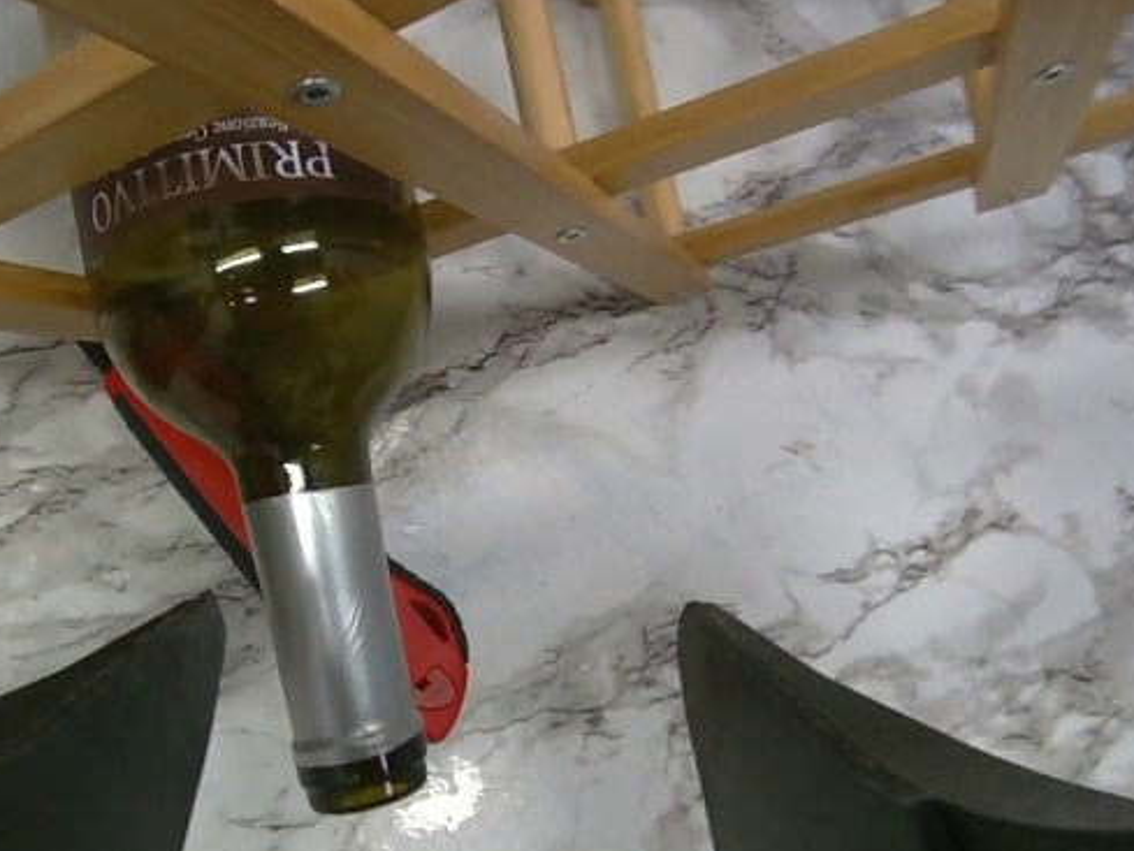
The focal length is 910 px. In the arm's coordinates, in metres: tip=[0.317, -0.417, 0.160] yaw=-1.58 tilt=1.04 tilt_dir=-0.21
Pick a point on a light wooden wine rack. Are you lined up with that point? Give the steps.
Light wooden wine rack: at (1035, 10)
Where the gripper would land if lowered straight down: (383, 624)
Gap right in the picture ≈ 0.089 m
Gap up in the picture ≈ 0.102 m
Picture right, in the arm's axes = (cos(yaw), sin(yaw)) = (cos(-1.58), sin(-1.58)) = (-0.009, -1.000)
Picture up, in the arm's axes = (-sin(yaw), cos(yaw)) = (1.000, -0.009)
Move = gap right × picture right + gap up × picture up = 0.089 × (-0.009, -1.000) + 0.102 × (1.000, -0.009) = (0.101, -0.090) m
New position = tip + move = (0.317, -0.417) + (0.101, -0.090) = (0.418, -0.507) m
Length of the move = √(0.101² + (-0.090)²) = 0.135 m
Lined up (within 0.02 m)? 0.135 ≥ 0.02, so no
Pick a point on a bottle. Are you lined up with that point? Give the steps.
Bottle: at (258, 270)
Where the gripper would land if lowered straight down: (383, 624)
Gap right in the picture ≈ -0.031 m
Gap up in the picture ≈ 0.066 m
Picture right, in the arm's axes = (cos(yaw), sin(yaw)) = (cos(-1.58), sin(-1.58)) = (-0.009, -1.000)
Picture up, in the arm's axes = (-sin(yaw), cos(yaw)) = (1.000, -0.009)
Move = gap right × picture right + gap up × picture up = -0.031 × (-0.009, -1.000) + 0.066 × (1.000, -0.009) = (0.066, 0.030) m
New position = tip + move = (0.317, -0.417) + (0.066, 0.030) = (0.383, -0.387) m
Length of the move = √(0.066² + 0.030²) = 0.072 m
Lined up (within 0.02 m)? 0.072 ≥ 0.02, so no
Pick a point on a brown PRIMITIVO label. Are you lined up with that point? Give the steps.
Brown PRIMITIVO label: at (242, 158)
Where the gripper would land if lowered straight down: (383, 624)
Gap right in the picture ≈ -0.035 m
Gap up in the picture ≈ 0.085 m
Picture right, in the arm's axes = (cos(yaw), sin(yaw)) = (cos(-1.58), sin(-1.58)) = (-0.009, -1.000)
Picture up, in the arm's axes = (-sin(yaw), cos(yaw)) = (1.000, -0.009)
Move = gap right × picture right + gap up × picture up = -0.035 × (-0.009, -1.000) + 0.085 × (1.000, -0.009) = (0.085, 0.034) m
New position = tip + move = (0.317, -0.417) + (0.085, 0.034) = (0.402, -0.383) m
Length of the move = √(0.085² + 0.034²) = 0.092 m
Lined up (within 0.02 m)? 0.092 ≥ 0.02, so no
